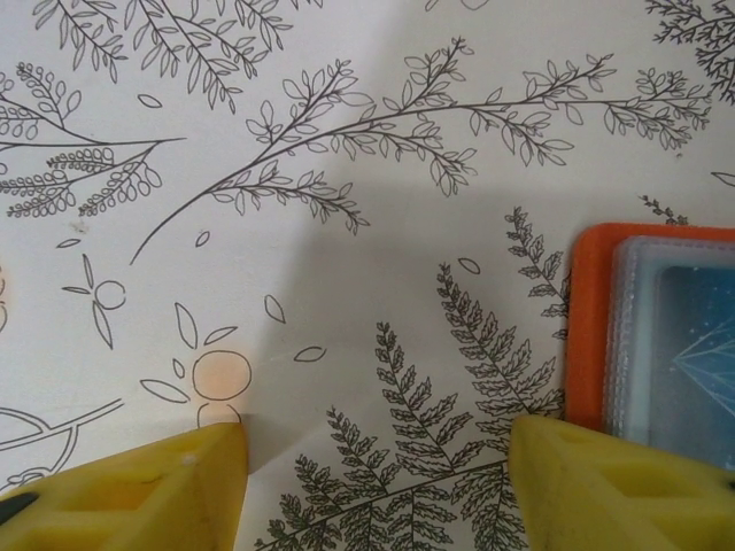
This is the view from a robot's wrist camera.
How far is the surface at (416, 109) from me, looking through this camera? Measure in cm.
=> Approximately 9.9 centimeters.
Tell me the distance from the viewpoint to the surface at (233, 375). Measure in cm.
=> Approximately 9.6 centimeters.
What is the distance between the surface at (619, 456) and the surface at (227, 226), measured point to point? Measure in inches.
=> Approximately 3.4 inches.
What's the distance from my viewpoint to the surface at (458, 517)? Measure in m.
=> Approximately 0.093 meters.
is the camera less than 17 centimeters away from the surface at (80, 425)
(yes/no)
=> Yes.
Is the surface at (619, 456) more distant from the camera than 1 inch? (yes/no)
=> Yes.
